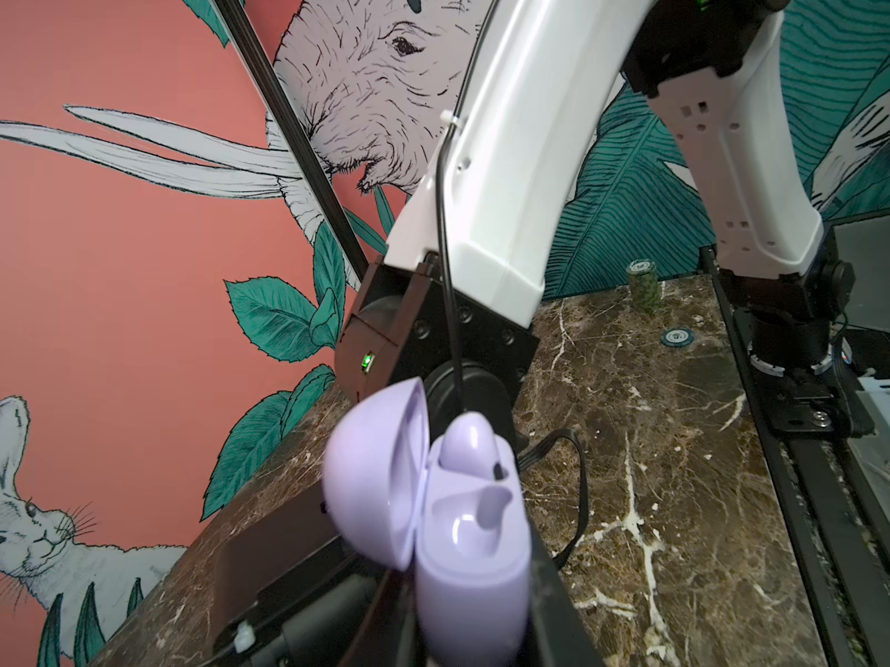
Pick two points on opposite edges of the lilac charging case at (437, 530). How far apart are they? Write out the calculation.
Physical span ≈ 2.8 cm
Edge pixels: (389, 566), (515, 472)
Apparent span = √((515 − 389)² + (566 − 472)²) = 157 px
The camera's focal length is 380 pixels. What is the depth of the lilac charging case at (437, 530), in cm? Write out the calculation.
Distance from the camera = focal length × physical span / apparent span = 380 × 2.8 / 157 = 6.8 cm
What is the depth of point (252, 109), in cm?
77.1
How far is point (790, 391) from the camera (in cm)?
36.6
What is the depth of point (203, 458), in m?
0.611
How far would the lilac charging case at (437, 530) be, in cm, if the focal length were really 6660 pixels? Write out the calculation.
Distance from the camera = focal length × physical span / apparent span = 6660 × 2.8 / 157 = 118.8 cm
